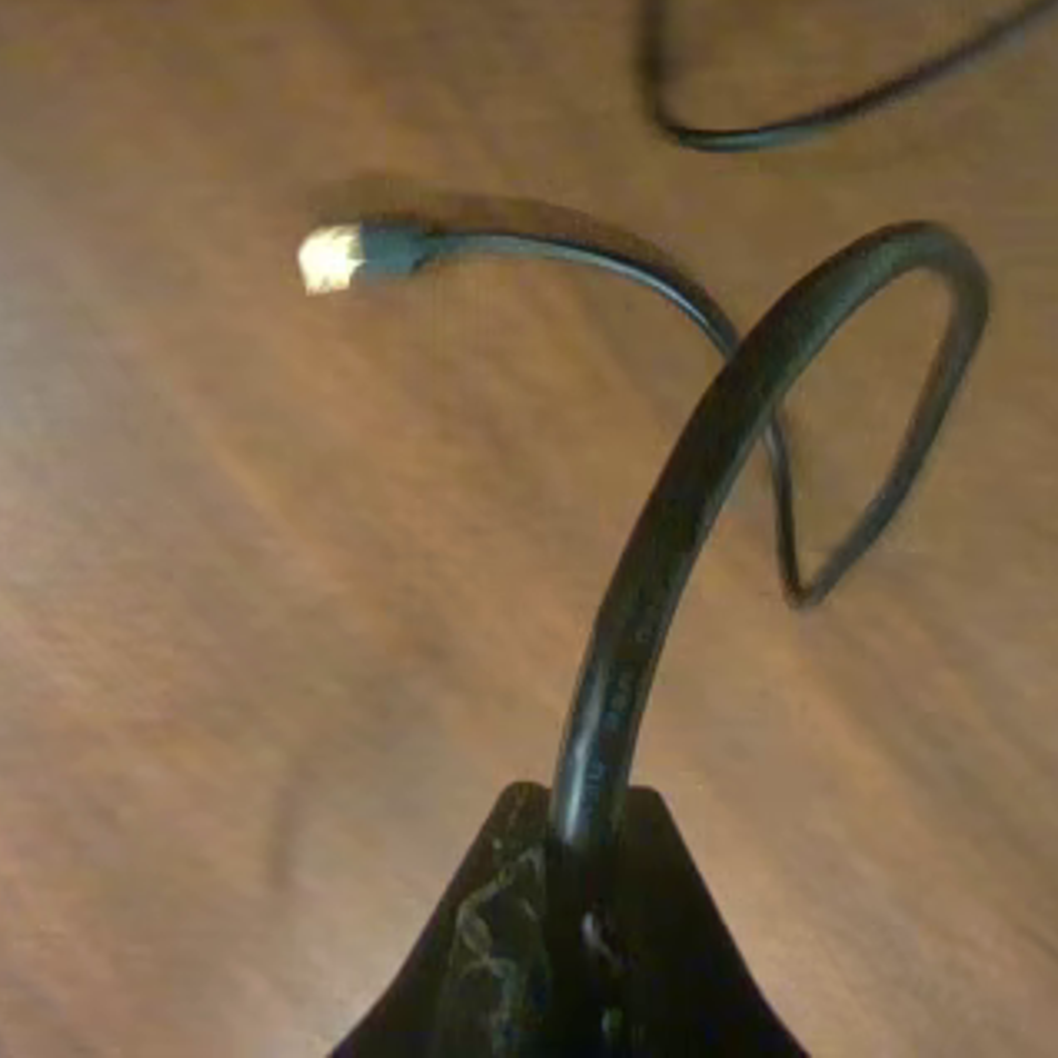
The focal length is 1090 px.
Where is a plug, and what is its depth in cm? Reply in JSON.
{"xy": [374, 247], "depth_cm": 31.0}
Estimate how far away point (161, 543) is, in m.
0.307
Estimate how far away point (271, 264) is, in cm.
30.9
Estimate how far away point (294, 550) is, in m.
0.312
